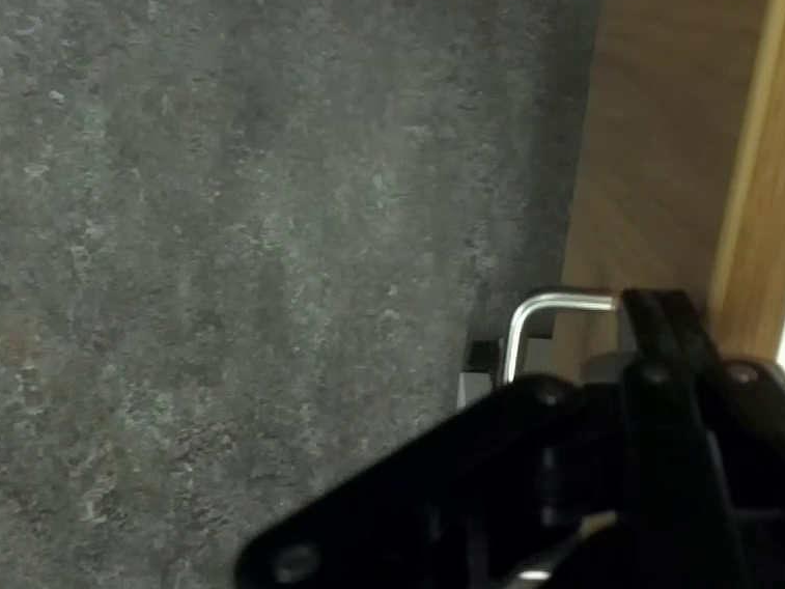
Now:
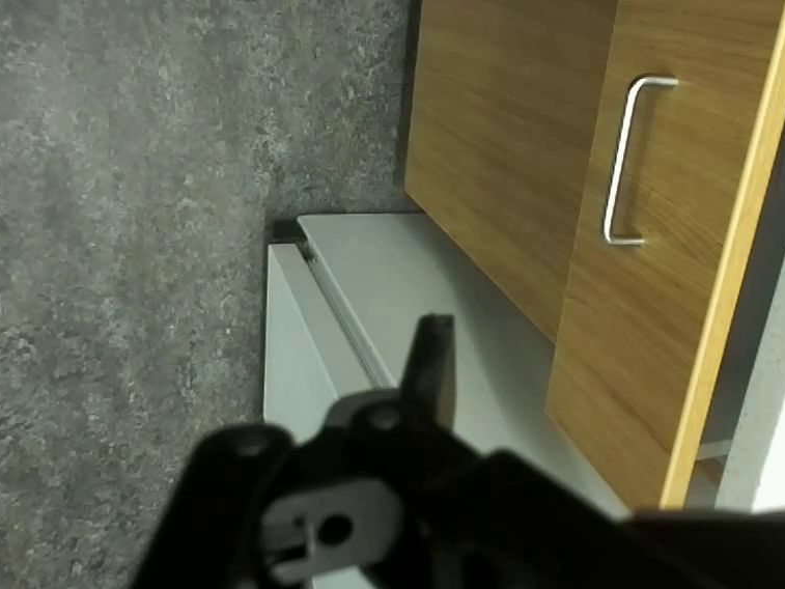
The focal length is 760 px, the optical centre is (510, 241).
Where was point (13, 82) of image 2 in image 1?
[241, 187]
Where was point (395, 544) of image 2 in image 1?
on the gripper
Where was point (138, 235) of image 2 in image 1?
[340, 344]
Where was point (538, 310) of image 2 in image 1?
hidden
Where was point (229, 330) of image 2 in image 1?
hidden
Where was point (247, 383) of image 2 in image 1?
hidden
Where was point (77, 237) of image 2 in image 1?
[283, 341]
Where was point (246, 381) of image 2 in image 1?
hidden
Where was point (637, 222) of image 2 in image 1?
out of view
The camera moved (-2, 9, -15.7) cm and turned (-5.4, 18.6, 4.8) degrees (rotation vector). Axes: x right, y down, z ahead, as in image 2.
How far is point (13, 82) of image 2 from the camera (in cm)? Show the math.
Match in image 1: (241, 187)
Lens distortion: small
Corrected for the turn = (241, 187) rotated by (5.4, -18.6, -4.8) degrees = (-99, 135)
Shift in x = -99 − 13 = -112 px
Pixels from centre = -99 − 510 = -609 px
Depth = (focal length × move right − pixels from centre × move ahead) ÷ shift = (760 × (-2) − (-609) × (-15.7)) ÷ (-112) = (-1520 − 9561.3) ÷ (-112) = -11081.3 ÷ (-112) = 98.9 cm
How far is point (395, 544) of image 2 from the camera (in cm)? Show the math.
Match in image 1: it moves with the camera, so can't triangulate
Estimated depth ≈ 11.8 cm
